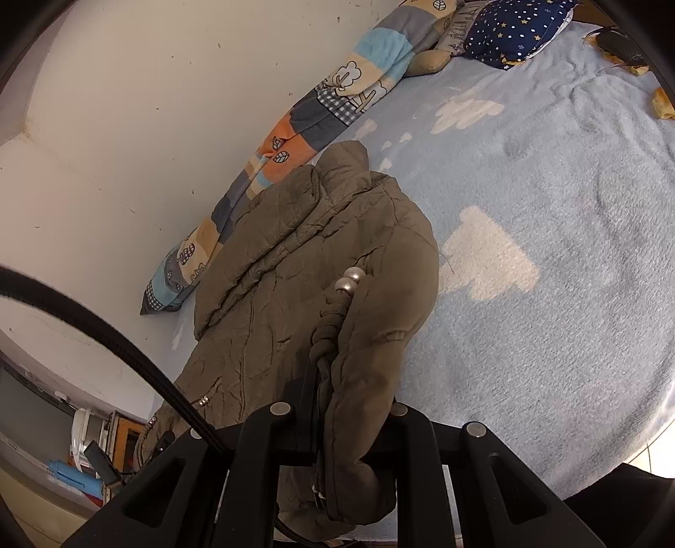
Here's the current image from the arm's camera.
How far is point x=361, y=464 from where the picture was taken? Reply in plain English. 6.6 centimeters or so.
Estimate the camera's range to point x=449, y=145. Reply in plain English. Approximately 28.0 centimeters.
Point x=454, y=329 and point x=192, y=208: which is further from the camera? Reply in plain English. Point x=192, y=208.
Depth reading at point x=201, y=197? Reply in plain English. 124.2 centimeters.
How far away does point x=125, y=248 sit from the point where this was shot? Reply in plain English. Maybe 109.0 centimeters.
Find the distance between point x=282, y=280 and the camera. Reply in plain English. It's roughly 33.7 centimeters from the lens.
